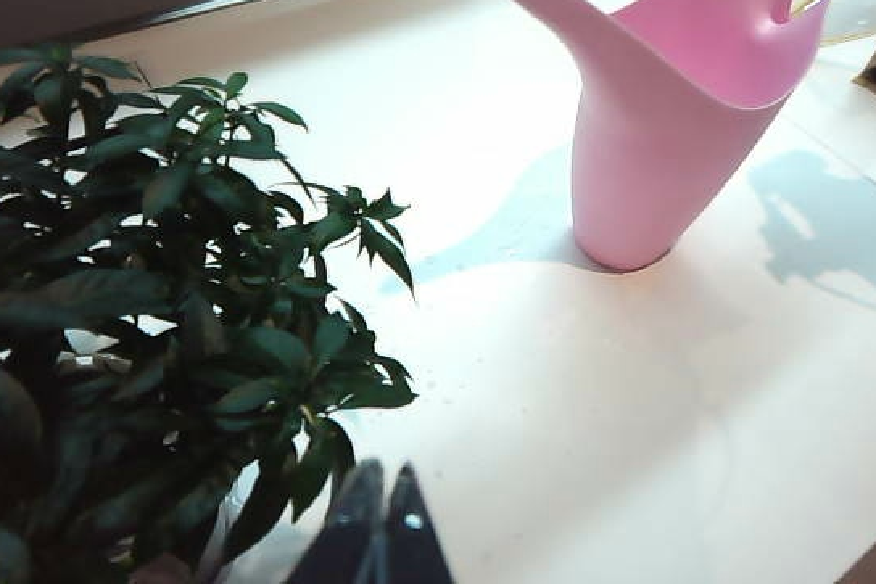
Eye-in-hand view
1. What's the depth of the plant in this frame?
The camera is 20.0 cm from the plant.
2. gripper has to go right for the plant? Yes or no?
No.
